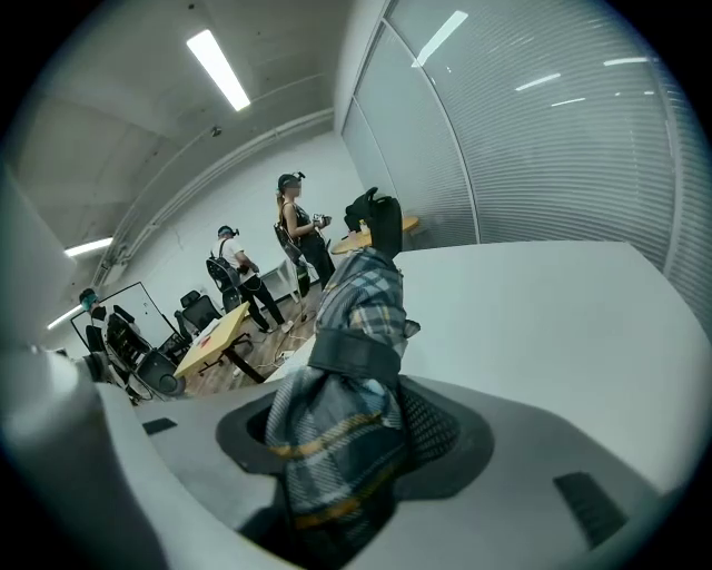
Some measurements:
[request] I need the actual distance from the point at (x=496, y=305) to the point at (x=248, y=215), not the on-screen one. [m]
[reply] That's roughly 3.300 metres.
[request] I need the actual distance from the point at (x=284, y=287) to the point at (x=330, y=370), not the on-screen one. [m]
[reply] That's roughly 3.114 metres.
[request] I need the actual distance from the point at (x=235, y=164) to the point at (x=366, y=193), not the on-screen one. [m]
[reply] That's roughly 2.653 metres.
